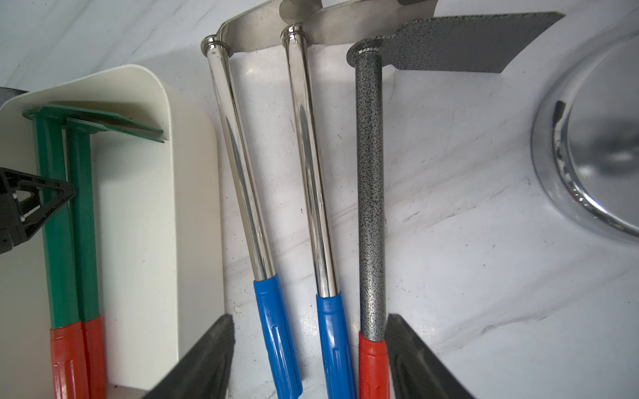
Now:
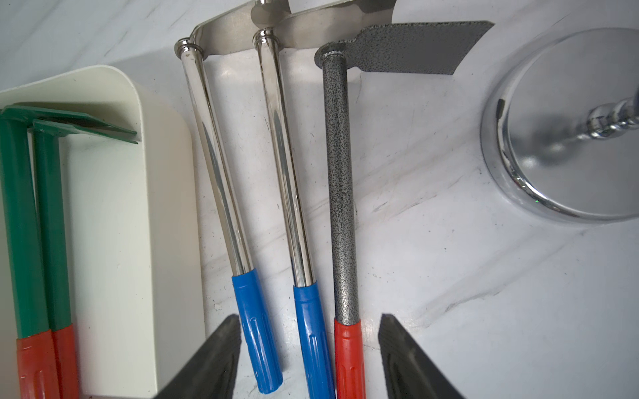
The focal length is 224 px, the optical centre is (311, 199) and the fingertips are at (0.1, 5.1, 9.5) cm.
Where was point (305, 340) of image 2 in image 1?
[327, 353]
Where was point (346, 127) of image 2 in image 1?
[380, 130]
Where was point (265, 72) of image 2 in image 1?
[293, 70]
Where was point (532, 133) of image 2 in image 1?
[593, 139]
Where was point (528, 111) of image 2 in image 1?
[590, 114]
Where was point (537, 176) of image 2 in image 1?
[596, 189]
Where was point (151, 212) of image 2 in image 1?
[177, 215]
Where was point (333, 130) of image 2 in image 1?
[365, 134]
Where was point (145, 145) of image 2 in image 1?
[172, 144]
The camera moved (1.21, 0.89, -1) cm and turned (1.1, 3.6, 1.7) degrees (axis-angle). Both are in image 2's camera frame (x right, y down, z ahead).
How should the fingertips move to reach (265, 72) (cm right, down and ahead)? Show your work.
In image 1: (293, 70)
Lens distortion: small
Corrected for the turn = (293, 70) rotated by (-1.1, -3.6, -1.7) degrees = (275, 76)
Shift in x = 275 - 265 = 10 px
Pixels from centre = 275 - 311 = -36 px
Depth = (focal length * move right - pixels from centre * move ahead) / shift = (224 * 1.21 - (-36) * (-1)) / 10 = (271.04 - 36) / 10 = 235.04 / 10 = 23.5 cm
Right of the camera ~ -4.7 cm
Down from the camera ~ -12.4 cm
Offset = (right, down, depth) - fingertips = (-4.7, -12.4, 23.5) - (0.1, 5.1, 9.5) = (-4.8, -17.5, 14.0) cm
Between the fingers? no
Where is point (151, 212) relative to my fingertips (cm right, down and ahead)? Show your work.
In image 1: (177, 215)
Lens distortion: small
Corrected for the turn = (177, 215) rotated by (-1.1, -3.6, -1.7) degrees = (157, 224)
Shift in y = 224 - 212 = 12 px
Pixels from centre = 224 - 199 = 25 px
Depth = (focal length * move down - pixels from centre * move ahead) / shift = (224 * 0.89 - 25 * (-1)) / 12 = (199.36 - (-25)) / 12 = 224.36 / 12 = 18.7 cm
Right of the camera = (x - centre x) * depth / focal length = (151 - 311) * 18.7 / 224 = -13.4 cm
Down from the camera = (y - centre y) * depth / focal length = (212 - 199) * 18.7 / 224 = 1.1 cm
Offset = (right, down, depth) - fingertips = (-13.4, 1.1, 18.7) - (0.1, 5.1, 9.5) = (-13.5, -4.0, 9.2) cm
Between the fingers? no
